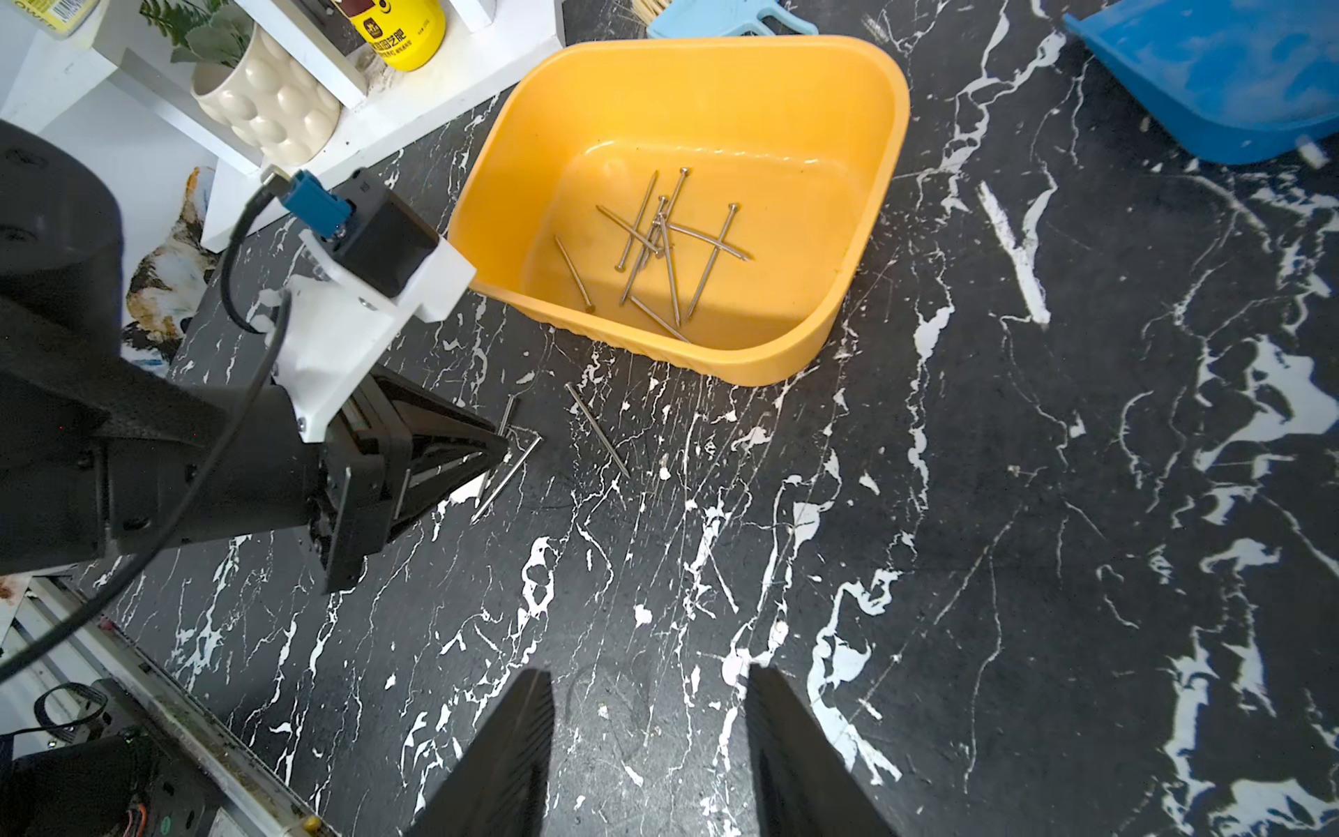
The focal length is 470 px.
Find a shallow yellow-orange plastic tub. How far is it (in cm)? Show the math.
Pixel: (778, 114)
Edges: (621, 346), (724, 39)
Span in the image = sqrt((724 - 621)**2 + (346 - 39)**2) = 324 px
True span ~ 17.0 cm
Distance from the camera = focal length * true span / span in the image = 470 * 17.0 / 324 = 24.7 cm
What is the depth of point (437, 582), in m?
0.315
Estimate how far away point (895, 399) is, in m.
0.239
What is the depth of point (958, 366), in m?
0.232
